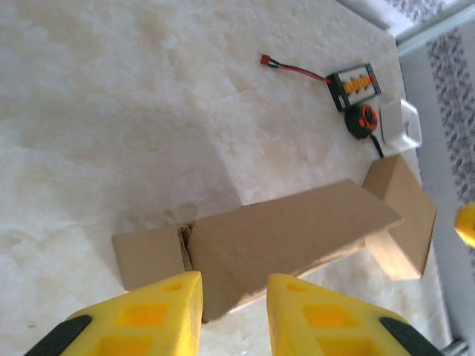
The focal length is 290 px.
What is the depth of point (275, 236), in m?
0.155
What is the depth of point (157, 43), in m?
0.334
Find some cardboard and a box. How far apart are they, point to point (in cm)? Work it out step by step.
Cardboard: at (399, 248), depth ≈ 45.0 cm
Box: at (292, 233), depth ≈ 15.9 cm
Gap in the image plane ≈ 24.0 cm
Depth gap = 45.0 - 15.9 = 29.1 cm
Total distance = sqrt(gap in the image plane^2 + depth gap^2) = sqrt(24.0^2 + 29.1^2) = 37.7 cm
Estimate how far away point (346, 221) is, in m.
0.184
